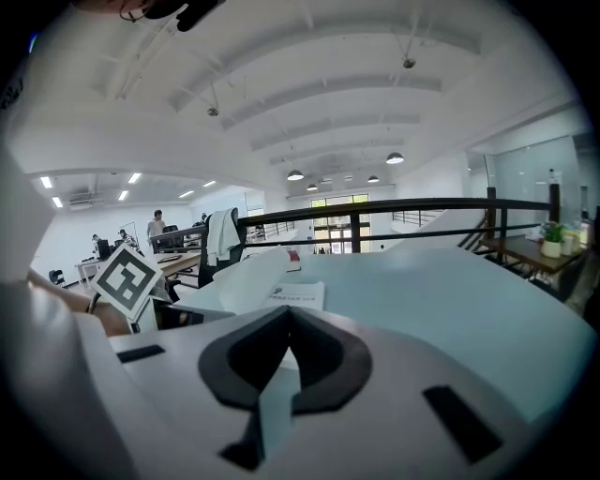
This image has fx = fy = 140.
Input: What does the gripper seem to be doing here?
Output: It seems to be held over a tabletop with white paper on it, perhaps to handle the paper, though the exact task isn't clear.
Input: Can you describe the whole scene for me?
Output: A wide fisheye view shows a bright, white-walled office with an arched ceiling and hanging lamps. A gripper with dark jaws is in the foreground over a pale table, with a black-and-white square marker to the left. Behind the table are a dark railing, desks and a few people on the left, and a wooden table with a potted plant on the right.
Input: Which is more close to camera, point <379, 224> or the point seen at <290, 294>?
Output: The point seen at <290, 294>.
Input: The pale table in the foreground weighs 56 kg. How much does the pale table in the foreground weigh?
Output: It weighs 56 kg.
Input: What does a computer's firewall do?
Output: It monitors network traffic and blocks connections that its rules don't allow.
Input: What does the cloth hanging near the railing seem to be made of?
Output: It seems to be made of soft fabric, like a towel or a piece of clothing.
